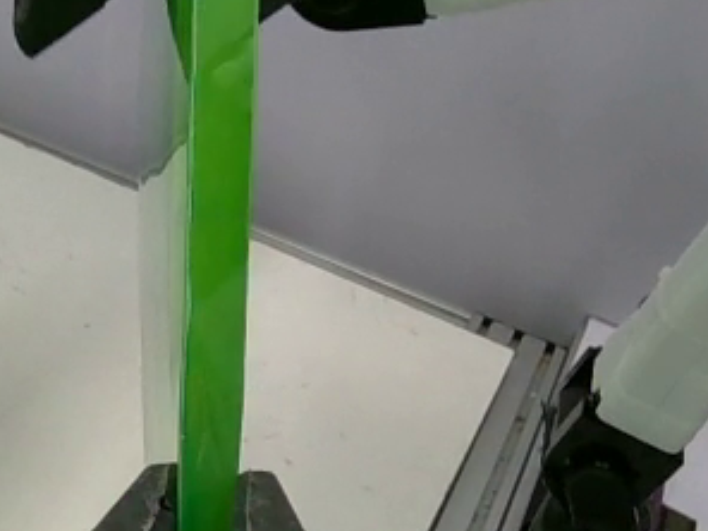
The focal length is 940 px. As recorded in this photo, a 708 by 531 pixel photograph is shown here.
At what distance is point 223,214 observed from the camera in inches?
5.05

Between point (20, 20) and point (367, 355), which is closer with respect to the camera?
point (20, 20)

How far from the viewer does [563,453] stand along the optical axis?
54.2 cm

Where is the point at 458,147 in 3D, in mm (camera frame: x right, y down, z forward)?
(86, -98, 831)

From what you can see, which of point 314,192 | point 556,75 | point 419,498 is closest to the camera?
point 419,498

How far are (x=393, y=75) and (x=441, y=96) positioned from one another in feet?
0.146

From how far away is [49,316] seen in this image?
707mm

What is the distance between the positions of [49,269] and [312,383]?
0.238 m

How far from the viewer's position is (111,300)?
740 mm

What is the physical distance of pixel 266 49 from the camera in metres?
0.851

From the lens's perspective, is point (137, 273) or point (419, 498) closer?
point (419, 498)

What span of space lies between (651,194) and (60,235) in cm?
48.9

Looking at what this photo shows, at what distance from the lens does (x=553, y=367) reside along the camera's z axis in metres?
0.822

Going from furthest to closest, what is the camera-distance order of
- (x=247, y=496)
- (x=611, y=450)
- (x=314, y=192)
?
(x=314, y=192) → (x=611, y=450) → (x=247, y=496)

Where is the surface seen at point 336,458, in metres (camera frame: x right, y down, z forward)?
(-0.013, 0.136, 0.659)

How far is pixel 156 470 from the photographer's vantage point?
138 mm

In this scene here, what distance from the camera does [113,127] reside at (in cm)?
93.8

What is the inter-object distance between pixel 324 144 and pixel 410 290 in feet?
0.504

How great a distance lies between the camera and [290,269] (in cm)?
83.2

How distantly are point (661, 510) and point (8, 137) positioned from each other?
0.672 meters

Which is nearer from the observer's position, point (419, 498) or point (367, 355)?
point (419, 498)

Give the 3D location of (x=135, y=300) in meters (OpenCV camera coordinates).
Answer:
(-0.177, 0.027, 0.747)

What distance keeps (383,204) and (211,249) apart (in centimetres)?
75.6
